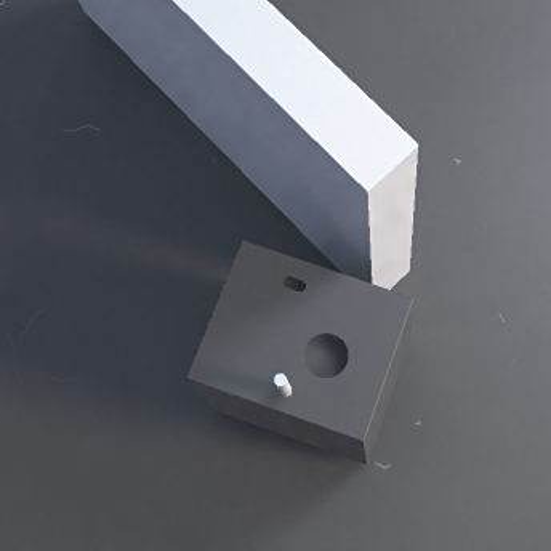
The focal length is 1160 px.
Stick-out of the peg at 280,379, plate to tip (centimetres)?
Around 2 cm
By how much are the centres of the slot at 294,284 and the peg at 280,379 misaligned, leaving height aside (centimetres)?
Around 4 cm
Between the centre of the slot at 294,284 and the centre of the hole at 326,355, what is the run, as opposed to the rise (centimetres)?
Around 3 cm
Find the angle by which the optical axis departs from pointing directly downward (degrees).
Around 16 degrees
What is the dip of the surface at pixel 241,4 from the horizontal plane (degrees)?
Around 0 degrees
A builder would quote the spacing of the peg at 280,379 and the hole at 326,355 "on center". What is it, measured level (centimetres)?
Around 2 cm
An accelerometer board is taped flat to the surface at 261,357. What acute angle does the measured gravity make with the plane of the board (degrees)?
Around 90 degrees
